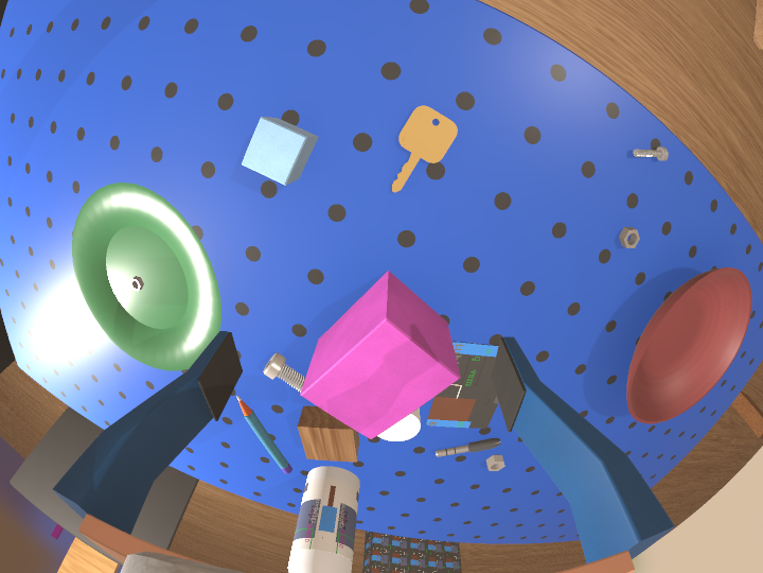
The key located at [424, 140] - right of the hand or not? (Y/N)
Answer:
Y
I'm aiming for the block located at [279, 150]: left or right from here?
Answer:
left
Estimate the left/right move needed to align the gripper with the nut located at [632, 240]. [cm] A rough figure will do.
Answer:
17 cm right
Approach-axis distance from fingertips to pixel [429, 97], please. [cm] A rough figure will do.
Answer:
9 cm
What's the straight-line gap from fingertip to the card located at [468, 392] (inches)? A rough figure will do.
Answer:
6 in
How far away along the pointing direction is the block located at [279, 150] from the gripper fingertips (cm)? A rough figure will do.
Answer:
6 cm
